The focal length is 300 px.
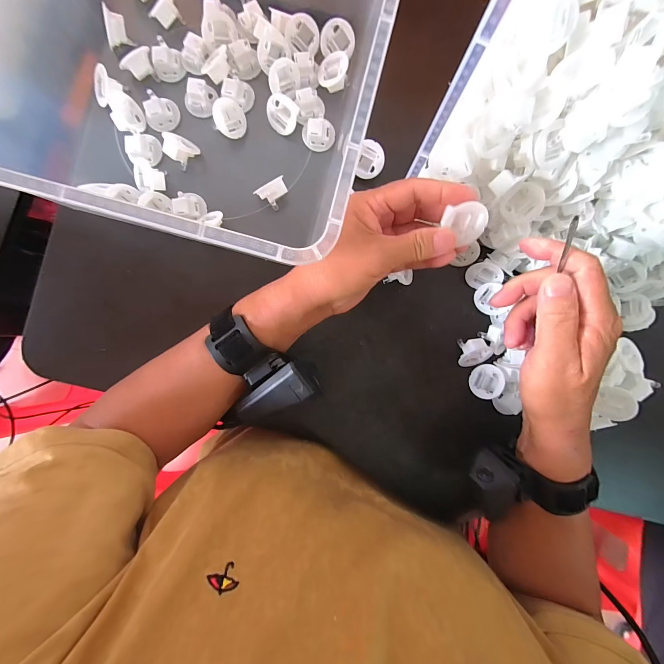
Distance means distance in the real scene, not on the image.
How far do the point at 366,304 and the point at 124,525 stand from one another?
245 mm

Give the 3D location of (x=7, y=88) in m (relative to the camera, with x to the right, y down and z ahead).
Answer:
(-0.302, -0.227, 0.284)

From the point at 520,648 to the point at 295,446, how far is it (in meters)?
0.20

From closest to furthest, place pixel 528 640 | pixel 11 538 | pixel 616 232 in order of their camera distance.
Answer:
1. pixel 11 538
2. pixel 528 640
3. pixel 616 232

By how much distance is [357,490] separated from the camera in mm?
284

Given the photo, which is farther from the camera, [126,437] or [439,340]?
[439,340]

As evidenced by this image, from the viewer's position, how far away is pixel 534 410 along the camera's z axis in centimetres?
21.8

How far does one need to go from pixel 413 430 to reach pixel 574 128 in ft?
0.91

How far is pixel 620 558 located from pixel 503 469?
128.7 cm

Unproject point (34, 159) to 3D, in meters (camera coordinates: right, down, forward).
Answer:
(-0.312, -0.181, 0.320)

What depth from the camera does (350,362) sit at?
304 millimetres

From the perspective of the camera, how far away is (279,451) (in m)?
0.27

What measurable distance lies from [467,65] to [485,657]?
344mm

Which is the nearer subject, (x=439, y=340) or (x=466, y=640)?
(x=466, y=640)

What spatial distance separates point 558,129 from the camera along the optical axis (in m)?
0.23

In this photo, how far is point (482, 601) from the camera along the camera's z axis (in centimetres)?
21.2

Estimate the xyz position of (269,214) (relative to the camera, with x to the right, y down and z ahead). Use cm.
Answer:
(-6.4, -12.1, 31.5)

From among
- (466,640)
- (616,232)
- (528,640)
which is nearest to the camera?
(466,640)

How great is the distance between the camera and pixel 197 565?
16.2 centimetres

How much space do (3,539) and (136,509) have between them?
6.1 cm

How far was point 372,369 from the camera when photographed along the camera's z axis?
306 mm

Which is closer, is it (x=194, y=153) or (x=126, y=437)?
(x=126, y=437)

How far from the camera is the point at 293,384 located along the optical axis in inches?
9.13
